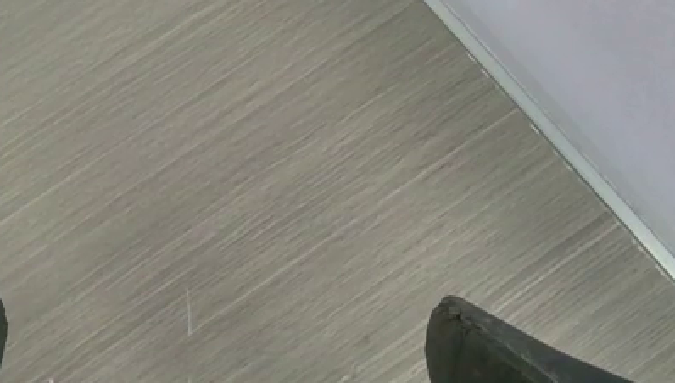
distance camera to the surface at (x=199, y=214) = 17.4 in
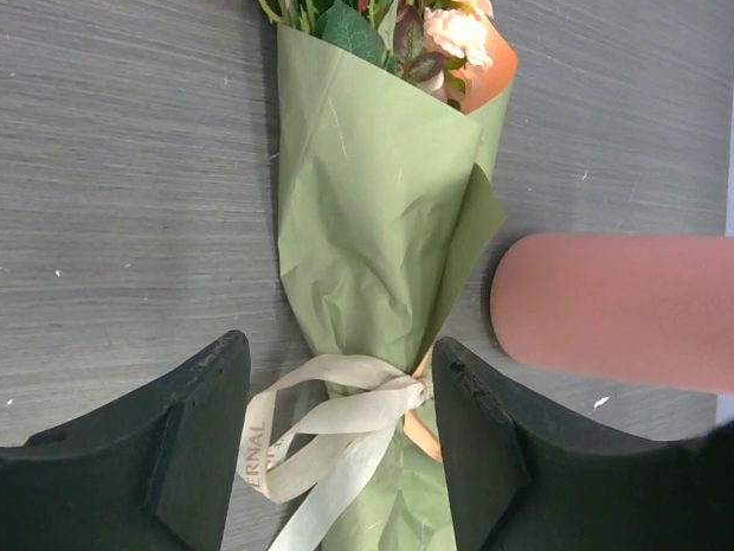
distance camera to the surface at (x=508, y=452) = 3.0 in
